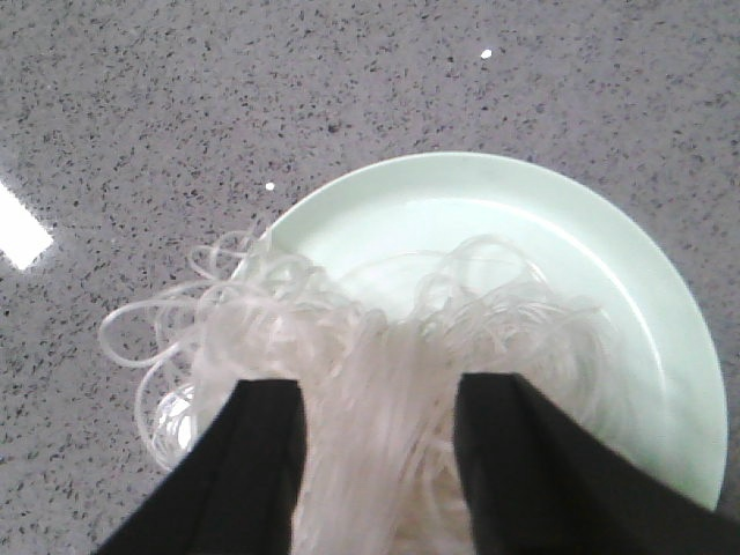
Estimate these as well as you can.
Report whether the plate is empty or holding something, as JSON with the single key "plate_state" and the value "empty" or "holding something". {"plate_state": "holding something"}
From where the camera stands, is the plate at <498, 191> or the vermicelli at <387, 382> closer? The vermicelli
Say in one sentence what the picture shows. A tangle of thin, whitish, noodle-like strands lies on a pale green round plate on a speckled grey surface, with two dark gripper fingers at the bottom edge.
Measure the plate at <498, 191> to the vermicelli at <387, 382>, straight line. 3.7 in
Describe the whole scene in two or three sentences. A round, pale green plate sits on a speckled grey surface, holding a loose heap of thin, translucent whitish strands. Some strands spill over the plate's left edge, and a bright patch of light shows at the far left. Two dark, blurry gripper fingers reach in from the bottom of the view.
Give the depth of the surface at <290, 361> relative to the camera. 8.1 in
